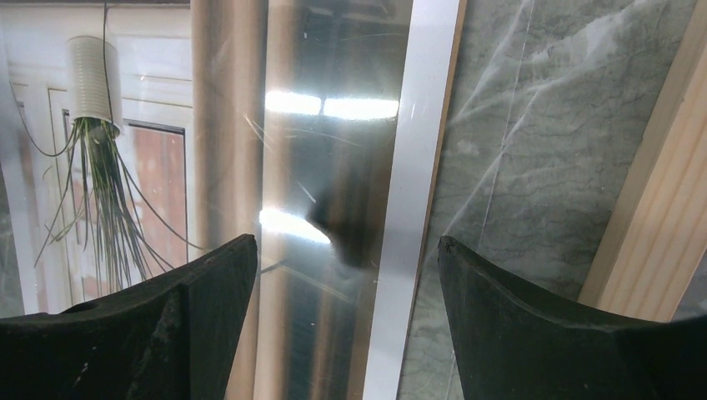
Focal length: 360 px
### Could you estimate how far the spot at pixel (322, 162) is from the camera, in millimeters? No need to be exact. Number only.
166

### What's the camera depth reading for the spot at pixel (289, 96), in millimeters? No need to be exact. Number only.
166

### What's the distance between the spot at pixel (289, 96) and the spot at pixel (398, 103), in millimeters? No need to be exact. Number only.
52

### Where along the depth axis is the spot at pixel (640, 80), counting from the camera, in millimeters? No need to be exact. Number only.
120

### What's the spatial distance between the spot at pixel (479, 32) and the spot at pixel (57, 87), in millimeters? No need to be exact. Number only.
255

